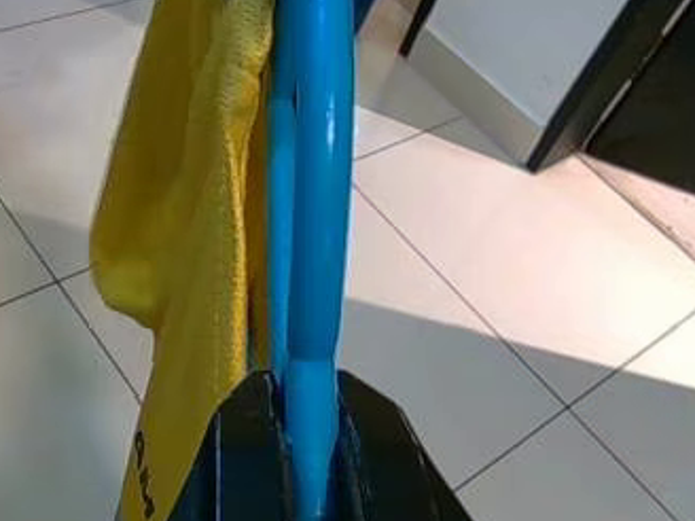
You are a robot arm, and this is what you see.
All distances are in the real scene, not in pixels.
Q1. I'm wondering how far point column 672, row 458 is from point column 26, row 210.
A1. about 3.0 feet

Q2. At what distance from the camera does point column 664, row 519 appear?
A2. about 3.7 feet

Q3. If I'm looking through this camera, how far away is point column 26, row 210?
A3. about 3.7 feet

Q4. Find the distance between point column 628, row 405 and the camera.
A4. about 4.0 feet

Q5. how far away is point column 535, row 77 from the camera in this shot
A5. about 4.4 feet

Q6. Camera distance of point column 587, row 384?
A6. about 4.0 feet

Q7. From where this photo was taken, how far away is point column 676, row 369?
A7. about 4.1 feet

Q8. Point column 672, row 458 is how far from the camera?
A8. about 3.9 feet

